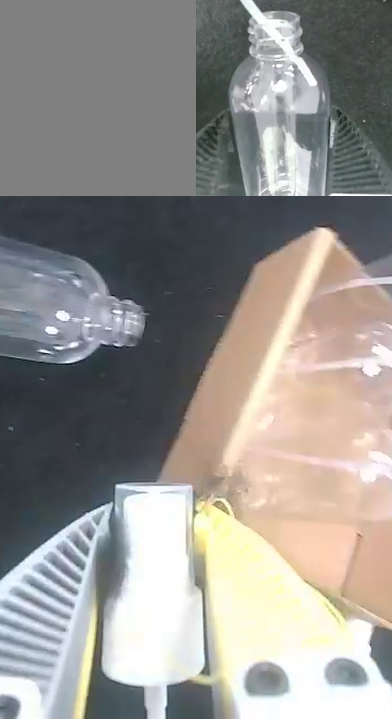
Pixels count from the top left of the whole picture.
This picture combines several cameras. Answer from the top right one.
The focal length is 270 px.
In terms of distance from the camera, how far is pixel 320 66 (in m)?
0.174

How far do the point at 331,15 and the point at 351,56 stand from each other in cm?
2.9

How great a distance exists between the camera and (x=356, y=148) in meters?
0.105

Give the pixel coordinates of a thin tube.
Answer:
[285,51]

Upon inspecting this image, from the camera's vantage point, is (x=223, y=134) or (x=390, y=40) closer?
(x=223, y=134)

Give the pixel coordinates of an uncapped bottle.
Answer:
[278, 77]

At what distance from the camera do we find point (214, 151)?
0.103 meters

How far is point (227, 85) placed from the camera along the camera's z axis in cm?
17.5

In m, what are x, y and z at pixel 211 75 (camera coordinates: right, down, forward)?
(-0.054, -0.015, 0.174)

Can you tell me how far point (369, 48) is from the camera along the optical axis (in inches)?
6.81

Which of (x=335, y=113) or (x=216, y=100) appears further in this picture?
(x=216, y=100)

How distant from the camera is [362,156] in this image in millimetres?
101

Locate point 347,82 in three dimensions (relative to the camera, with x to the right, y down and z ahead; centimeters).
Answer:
(3.4, -1.0, 17.5)

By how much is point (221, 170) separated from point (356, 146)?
5.1 cm

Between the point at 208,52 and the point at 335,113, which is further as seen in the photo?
the point at 208,52

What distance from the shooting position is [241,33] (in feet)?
0.560

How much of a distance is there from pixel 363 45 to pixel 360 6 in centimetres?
2.5

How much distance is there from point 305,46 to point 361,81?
0.139ft

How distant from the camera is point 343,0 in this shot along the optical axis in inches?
6.67
